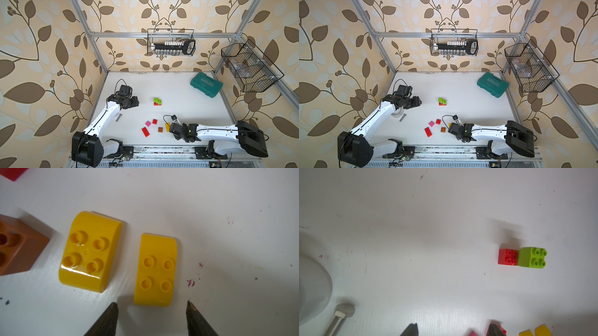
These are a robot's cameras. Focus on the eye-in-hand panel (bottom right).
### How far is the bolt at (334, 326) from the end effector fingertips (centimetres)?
19 cm.

